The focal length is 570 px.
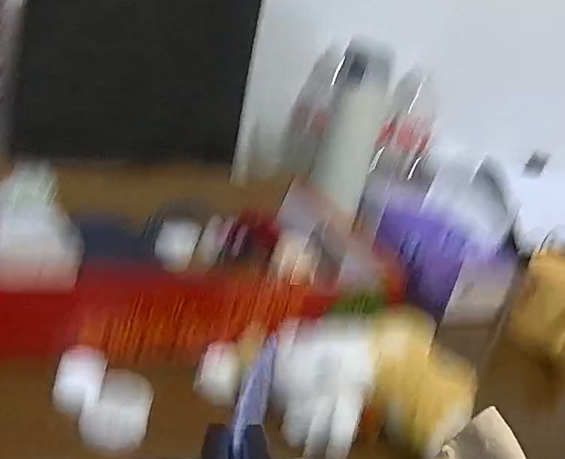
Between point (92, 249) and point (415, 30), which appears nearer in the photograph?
point (92, 249)

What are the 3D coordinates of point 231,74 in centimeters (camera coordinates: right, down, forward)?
(-5.3, -17.0, 60.3)

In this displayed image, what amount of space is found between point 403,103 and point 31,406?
64.0 cm

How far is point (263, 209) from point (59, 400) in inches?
13.25

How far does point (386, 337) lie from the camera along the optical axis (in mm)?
365

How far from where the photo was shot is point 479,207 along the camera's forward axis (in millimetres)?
579

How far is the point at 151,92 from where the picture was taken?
587 mm

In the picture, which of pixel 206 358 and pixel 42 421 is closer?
pixel 42 421

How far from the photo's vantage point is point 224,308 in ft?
1.204

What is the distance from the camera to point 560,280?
0.508 metres

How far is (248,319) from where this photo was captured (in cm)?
37.8

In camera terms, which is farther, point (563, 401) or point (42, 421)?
point (563, 401)

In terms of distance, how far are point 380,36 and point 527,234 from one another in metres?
0.357

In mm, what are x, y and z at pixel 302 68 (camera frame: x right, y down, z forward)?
(28, -216, 743)

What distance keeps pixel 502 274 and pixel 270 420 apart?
1.070 feet

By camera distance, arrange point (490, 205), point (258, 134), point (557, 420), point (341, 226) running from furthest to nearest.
point (258, 134) → point (490, 205) → point (341, 226) → point (557, 420)

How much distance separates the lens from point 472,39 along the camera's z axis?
2.629 ft

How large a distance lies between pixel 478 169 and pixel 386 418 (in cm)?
62.9

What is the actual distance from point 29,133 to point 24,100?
36mm

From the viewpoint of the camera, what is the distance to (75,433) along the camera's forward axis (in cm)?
29.2

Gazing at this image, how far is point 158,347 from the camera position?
0.363 metres

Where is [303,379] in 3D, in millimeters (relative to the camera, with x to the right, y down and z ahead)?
(14, 91, 339)

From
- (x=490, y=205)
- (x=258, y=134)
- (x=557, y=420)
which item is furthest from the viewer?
(x=258, y=134)
